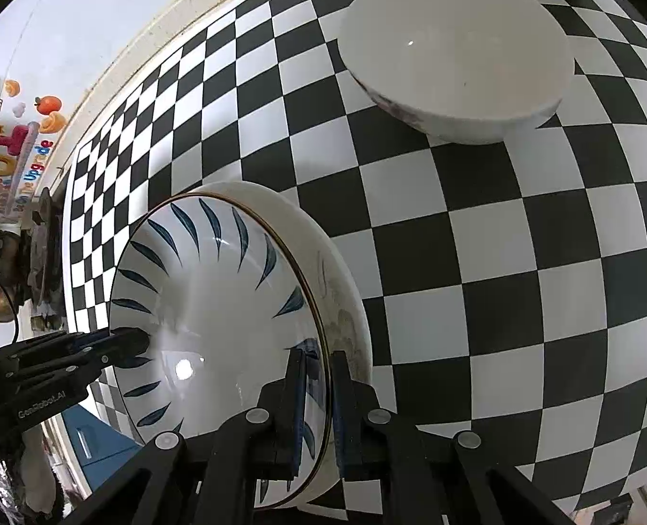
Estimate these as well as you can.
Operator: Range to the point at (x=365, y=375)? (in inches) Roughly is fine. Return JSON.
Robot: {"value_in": 4}
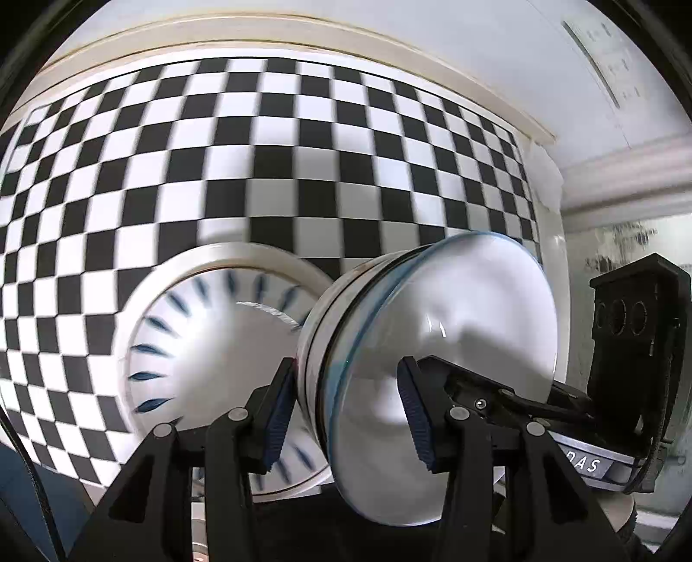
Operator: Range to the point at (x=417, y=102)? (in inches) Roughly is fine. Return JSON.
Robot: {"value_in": 12}
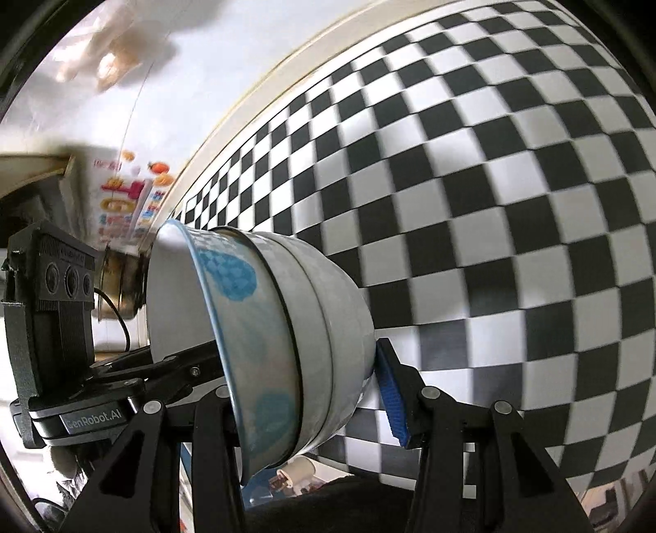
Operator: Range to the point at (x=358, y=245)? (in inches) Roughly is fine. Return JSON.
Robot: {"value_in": 9}
